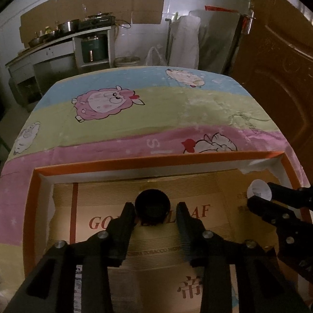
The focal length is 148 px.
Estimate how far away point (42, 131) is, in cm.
18.1
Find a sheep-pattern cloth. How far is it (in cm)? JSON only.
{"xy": [158, 115], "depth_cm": 20.5}
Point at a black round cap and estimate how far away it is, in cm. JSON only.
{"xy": [152, 203], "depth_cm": 13.0}
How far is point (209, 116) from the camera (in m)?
0.22
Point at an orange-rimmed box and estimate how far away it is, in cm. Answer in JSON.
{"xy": [133, 166], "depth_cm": 12.8}
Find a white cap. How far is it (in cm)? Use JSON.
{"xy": [259, 190], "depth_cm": 13.5}
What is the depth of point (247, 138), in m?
0.20
